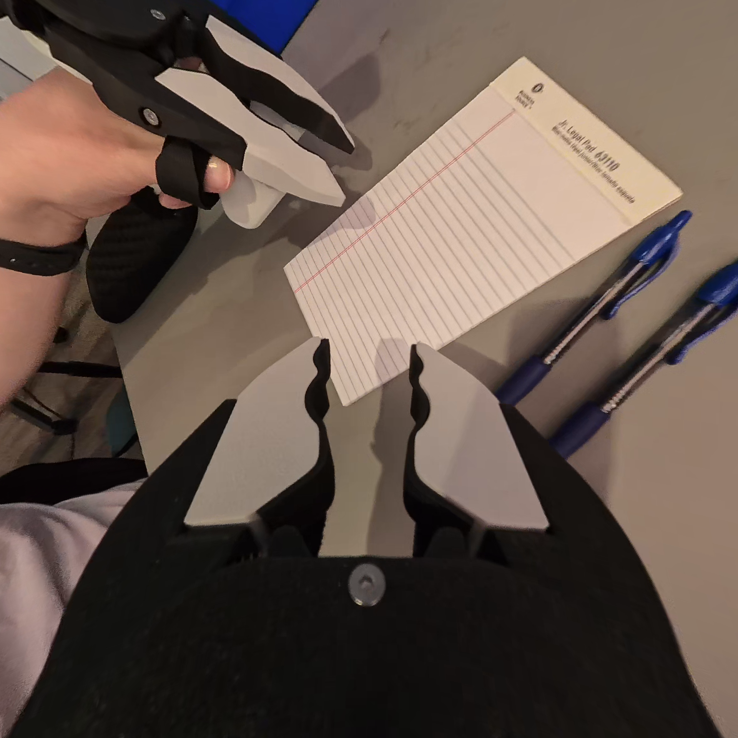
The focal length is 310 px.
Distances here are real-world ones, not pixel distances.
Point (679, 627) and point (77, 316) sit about 112.9 inches from each other.
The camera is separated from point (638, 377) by 5.4 inches.
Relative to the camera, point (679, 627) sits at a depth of 5.0 inches.
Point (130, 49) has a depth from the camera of 5.1 inches.
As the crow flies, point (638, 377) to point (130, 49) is 10.1 inches.
